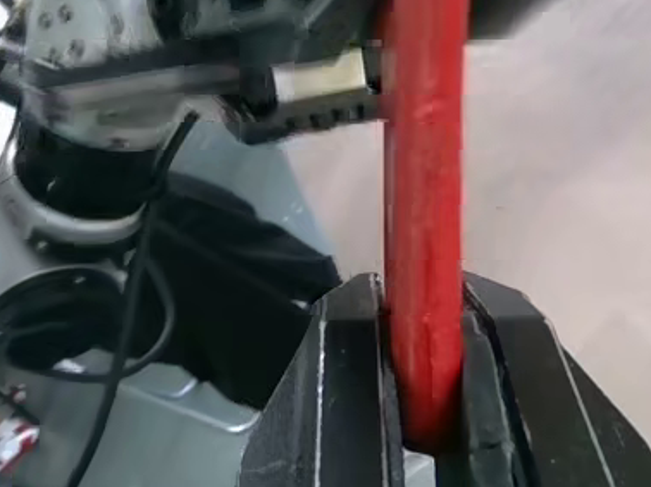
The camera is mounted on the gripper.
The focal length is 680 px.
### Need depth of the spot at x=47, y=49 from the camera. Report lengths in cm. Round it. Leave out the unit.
23

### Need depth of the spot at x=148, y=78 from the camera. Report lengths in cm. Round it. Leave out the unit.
13

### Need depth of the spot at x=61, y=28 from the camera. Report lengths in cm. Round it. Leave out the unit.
23

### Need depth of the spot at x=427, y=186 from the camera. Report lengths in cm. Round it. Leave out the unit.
7

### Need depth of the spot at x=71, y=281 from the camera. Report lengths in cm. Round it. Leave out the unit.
30

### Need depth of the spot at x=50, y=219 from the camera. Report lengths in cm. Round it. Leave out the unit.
28

